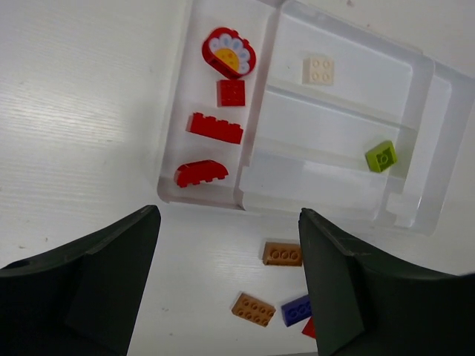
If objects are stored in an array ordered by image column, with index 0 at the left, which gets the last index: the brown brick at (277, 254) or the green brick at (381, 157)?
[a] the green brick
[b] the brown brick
a
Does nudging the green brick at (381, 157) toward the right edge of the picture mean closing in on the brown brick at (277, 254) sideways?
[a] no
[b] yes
a
